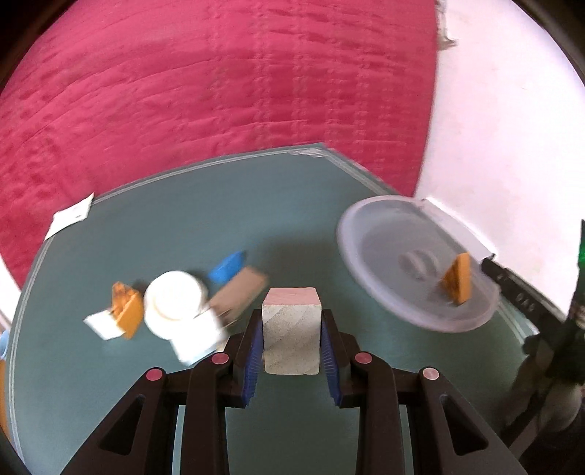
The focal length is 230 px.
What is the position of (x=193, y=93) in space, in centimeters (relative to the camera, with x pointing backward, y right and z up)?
(-37.3, -22.8, 36.9)

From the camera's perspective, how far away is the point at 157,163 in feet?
1.434

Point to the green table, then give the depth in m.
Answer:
(153, 234), 0.289 m

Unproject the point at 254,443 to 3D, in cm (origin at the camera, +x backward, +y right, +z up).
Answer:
(-12.4, -3.0, -14.0)

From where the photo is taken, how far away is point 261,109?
0.464 meters

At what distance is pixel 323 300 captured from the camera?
0.222m

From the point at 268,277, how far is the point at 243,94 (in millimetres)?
453

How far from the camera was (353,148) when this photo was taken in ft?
2.049

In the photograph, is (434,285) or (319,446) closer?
(319,446)

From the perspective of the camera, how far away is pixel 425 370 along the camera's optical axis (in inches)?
2.55

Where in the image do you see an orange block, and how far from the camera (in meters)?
(459, 279), 0.209 meters

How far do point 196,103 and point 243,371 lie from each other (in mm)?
546

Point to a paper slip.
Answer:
(70, 217)

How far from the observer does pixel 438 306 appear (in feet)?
0.698

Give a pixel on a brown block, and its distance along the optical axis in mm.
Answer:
(241,295), 207 mm

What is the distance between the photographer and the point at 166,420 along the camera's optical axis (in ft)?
0.164

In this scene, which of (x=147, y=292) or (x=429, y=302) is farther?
(x=429, y=302)

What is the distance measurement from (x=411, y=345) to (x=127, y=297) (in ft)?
0.922

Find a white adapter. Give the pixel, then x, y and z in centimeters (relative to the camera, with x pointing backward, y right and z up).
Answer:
(197,335), at (-16.4, -7.9, -6.5)

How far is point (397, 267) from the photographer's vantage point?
0.833 feet

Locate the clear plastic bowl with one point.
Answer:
(384, 234)

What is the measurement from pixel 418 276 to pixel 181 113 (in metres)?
0.560

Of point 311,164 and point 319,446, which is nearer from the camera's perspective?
point 319,446
